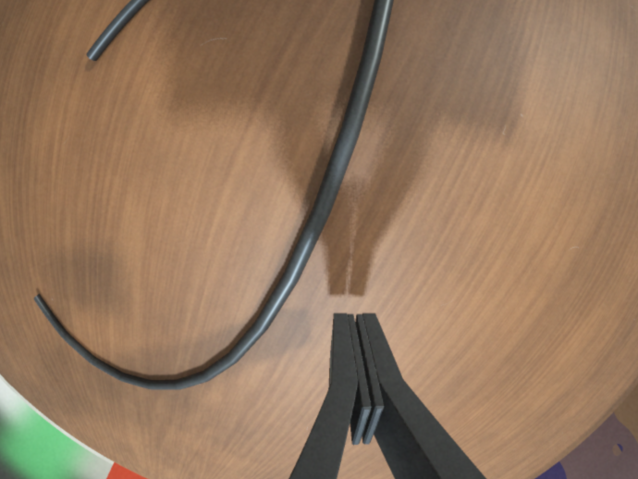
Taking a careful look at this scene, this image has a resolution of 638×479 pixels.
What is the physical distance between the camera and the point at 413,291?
0.106 metres

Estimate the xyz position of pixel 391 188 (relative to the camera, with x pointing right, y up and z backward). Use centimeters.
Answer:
(2.5, 1.8, -9.1)

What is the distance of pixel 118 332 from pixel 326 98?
0.153m

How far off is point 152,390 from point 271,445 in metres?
0.090

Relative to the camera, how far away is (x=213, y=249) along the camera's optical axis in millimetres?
99

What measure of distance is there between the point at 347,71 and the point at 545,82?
0.285ft

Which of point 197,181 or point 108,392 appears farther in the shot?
point 108,392

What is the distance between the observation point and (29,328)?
12.5 centimetres

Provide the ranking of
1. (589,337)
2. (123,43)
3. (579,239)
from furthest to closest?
(589,337) → (579,239) → (123,43)

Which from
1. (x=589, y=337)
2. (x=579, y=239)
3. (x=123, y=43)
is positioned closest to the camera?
(x=123, y=43)

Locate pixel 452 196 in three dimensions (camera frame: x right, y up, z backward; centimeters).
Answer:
(4.9, 1.6, -9.2)

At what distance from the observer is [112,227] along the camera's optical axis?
9.6 centimetres

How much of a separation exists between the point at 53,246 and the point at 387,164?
0.170 m

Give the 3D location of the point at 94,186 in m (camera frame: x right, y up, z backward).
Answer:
(-0.096, 0.023, -0.089)

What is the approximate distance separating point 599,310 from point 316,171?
21.6 cm

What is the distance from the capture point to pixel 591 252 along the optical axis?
0.102m

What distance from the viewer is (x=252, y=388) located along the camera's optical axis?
0.128 m

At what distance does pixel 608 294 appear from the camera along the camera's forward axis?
11.4 centimetres

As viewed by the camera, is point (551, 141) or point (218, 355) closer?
point (551, 141)

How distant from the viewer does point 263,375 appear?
124 millimetres

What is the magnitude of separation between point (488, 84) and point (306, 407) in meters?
0.176

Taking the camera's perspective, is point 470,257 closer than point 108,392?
Yes

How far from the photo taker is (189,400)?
5.34 inches
